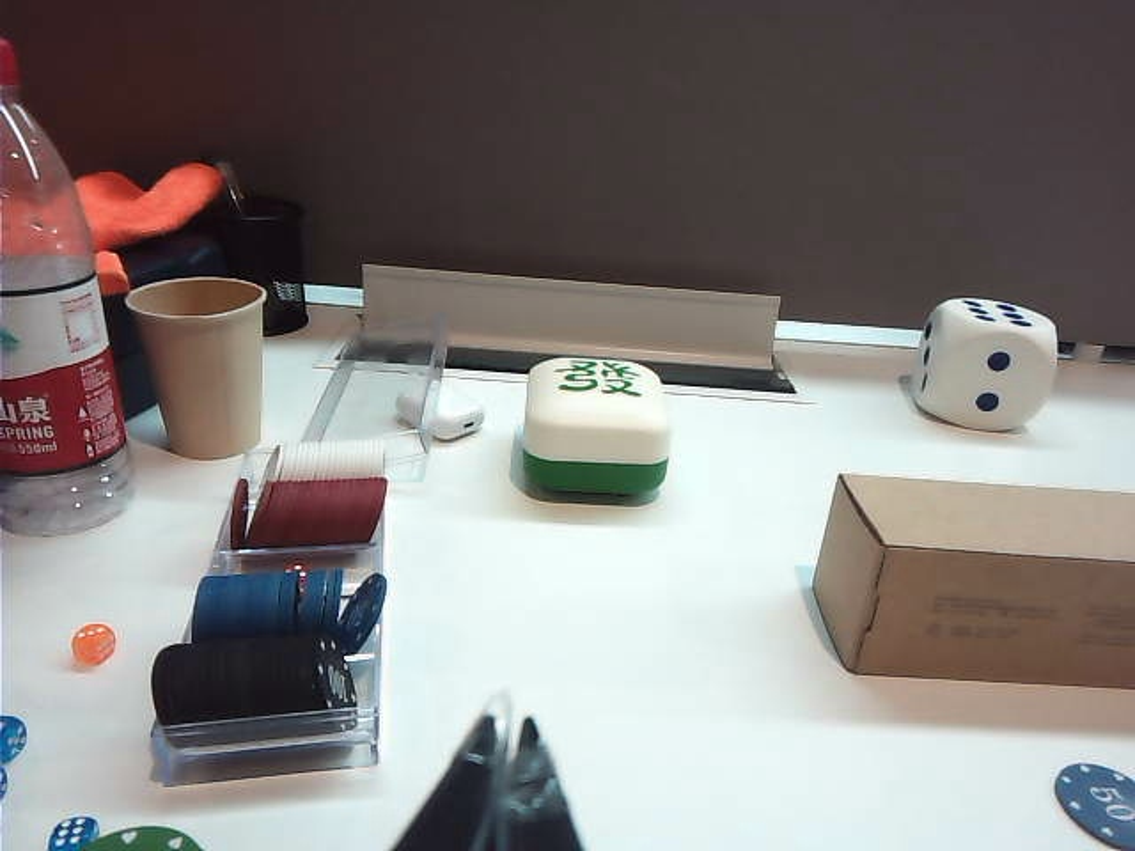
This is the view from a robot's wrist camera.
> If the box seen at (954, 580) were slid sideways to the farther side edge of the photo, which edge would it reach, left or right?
left
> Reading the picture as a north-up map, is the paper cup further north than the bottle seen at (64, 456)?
yes
